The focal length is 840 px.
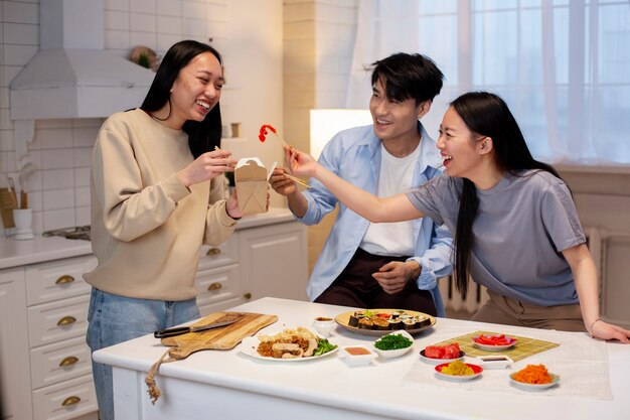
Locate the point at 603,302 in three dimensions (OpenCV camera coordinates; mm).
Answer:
(1563, 502, 4574)

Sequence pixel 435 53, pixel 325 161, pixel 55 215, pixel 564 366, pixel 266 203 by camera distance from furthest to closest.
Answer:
pixel 435 53
pixel 55 215
pixel 325 161
pixel 266 203
pixel 564 366

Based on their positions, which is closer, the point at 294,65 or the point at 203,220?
the point at 203,220

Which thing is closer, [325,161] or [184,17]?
[325,161]

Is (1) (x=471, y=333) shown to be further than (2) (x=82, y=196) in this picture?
No

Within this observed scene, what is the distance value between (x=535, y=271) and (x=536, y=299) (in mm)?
119

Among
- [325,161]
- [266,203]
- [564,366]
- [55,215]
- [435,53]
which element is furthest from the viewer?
[435,53]

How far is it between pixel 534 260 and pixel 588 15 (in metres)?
2.31

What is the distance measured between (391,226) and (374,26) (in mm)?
2462

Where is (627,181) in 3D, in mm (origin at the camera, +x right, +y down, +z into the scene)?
(1658, -149, 4477)

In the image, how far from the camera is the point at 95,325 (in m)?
2.64

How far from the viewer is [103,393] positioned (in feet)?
8.62

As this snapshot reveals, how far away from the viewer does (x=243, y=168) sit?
2582 mm

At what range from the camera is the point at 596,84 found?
4.46 meters

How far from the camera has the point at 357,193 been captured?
285 centimetres

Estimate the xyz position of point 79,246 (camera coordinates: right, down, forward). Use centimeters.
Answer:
(-105, 16, 376)

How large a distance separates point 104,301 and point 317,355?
0.82 metres

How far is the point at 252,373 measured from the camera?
6.79 feet

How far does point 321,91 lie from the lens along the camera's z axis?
5383 mm

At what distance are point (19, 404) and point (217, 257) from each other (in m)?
1.29

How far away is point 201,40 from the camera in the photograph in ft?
16.3

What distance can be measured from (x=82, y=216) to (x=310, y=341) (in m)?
2.45

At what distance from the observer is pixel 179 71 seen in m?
2.69
